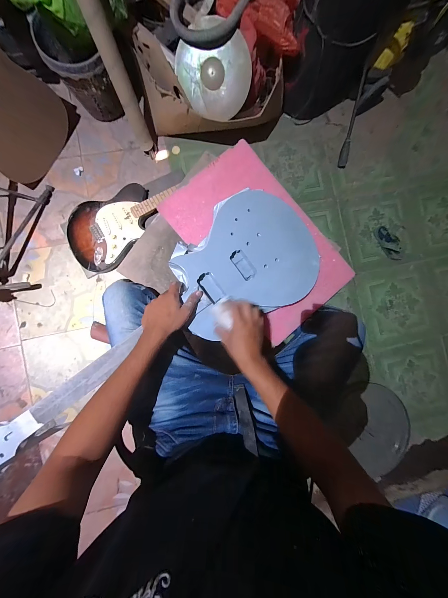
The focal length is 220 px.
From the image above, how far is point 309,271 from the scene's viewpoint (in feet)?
1.946

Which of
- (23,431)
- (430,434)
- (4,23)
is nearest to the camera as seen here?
(23,431)

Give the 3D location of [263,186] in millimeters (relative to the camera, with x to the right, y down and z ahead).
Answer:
(116, -330, 644)

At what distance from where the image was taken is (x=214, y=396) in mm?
487

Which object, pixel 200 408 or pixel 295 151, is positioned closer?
pixel 200 408

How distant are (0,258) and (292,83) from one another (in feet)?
4.872

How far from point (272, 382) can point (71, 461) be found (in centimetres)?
33.3

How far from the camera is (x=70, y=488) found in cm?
26.9

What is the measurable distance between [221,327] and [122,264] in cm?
36.0

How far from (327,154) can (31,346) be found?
1.683 meters

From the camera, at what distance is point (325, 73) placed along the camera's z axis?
0.890 meters

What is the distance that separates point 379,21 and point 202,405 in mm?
1433

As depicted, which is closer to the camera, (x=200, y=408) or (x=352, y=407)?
(x=200, y=408)

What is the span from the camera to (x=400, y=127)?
1159 mm

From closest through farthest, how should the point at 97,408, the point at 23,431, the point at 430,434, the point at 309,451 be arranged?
the point at 97,408 < the point at 309,451 < the point at 23,431 < the point at 430,434

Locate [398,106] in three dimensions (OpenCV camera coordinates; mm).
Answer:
(924, -1015, 1158)

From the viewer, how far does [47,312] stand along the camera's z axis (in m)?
0.991

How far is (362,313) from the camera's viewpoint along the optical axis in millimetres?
1089

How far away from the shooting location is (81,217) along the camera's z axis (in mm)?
964

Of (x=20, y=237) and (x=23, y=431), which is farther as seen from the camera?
(x=20, y=237)

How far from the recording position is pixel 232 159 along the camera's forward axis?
645 mm

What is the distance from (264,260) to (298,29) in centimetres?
92.5

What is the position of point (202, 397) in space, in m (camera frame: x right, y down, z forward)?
(-0.048, 0.216, 0.483)
